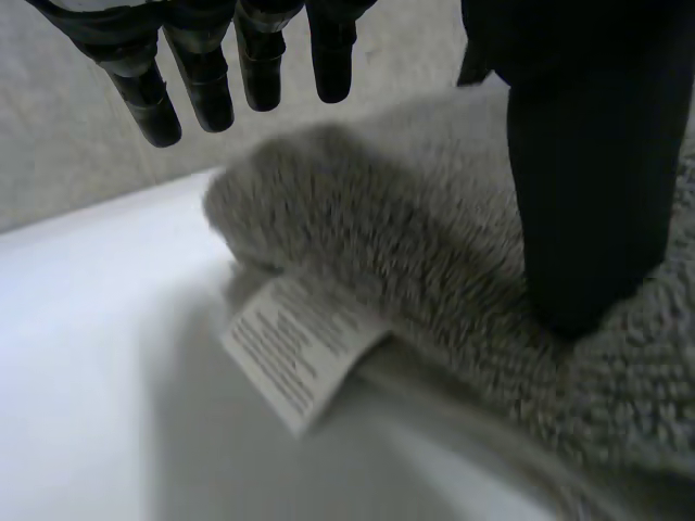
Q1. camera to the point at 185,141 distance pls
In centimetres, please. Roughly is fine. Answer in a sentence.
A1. The distance from the camera to the point at 185,141 is 60 cm.

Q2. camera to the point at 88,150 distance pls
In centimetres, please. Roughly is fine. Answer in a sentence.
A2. The distance from the camera to the point at 88,150 is 55 cm.

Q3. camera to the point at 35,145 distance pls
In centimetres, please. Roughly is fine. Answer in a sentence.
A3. The distance from the camera to the point at 35,145 is 53 cm.

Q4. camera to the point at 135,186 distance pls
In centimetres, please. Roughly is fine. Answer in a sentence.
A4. The distance from the camera to the point at 135,186 is 58 cm.

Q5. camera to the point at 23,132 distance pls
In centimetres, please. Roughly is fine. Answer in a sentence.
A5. The distance from the camera to the point at 23,132 is 52 cm.

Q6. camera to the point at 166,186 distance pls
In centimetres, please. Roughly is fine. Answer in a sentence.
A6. The distance from the camera to the point at 166,186 is 60 cm.

